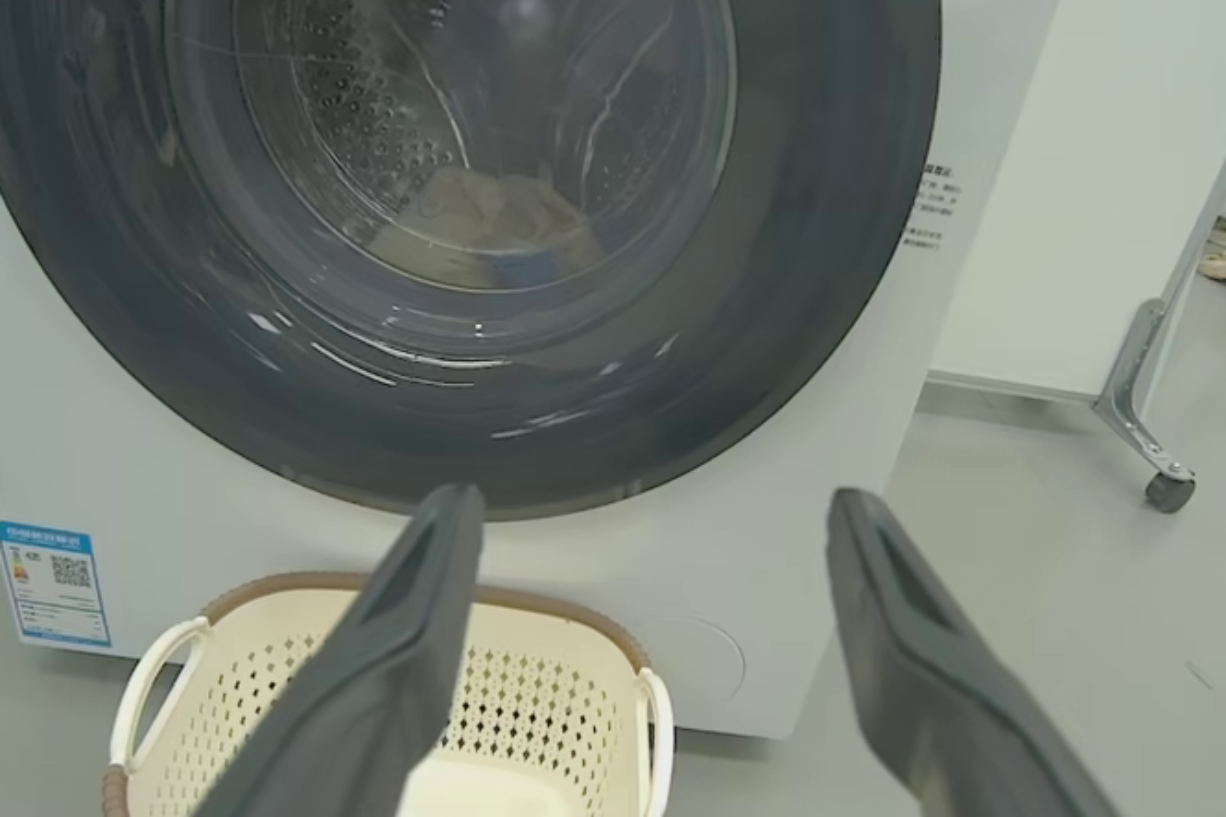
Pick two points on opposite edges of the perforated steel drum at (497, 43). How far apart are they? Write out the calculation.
Real size: about 27.9 cm
Endpoints: (180, 80), (728, 17)
Apparent size = sqrt((728 - 180)^2 + (80 - 17)^2) = 552 px
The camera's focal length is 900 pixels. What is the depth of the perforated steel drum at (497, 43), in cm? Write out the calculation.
Distance from the camera = focal length * real size / apparent size = 900 * 27.9 / 552 = 45.5 cm
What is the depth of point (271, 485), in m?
0.56
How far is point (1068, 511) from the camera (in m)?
1.11
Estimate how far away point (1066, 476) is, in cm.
119.3
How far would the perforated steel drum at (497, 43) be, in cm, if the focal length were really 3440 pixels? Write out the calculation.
Distance from the camera = focal length * real size / apparent size = 3440 * 27.9 / 552 = 173.9 cm
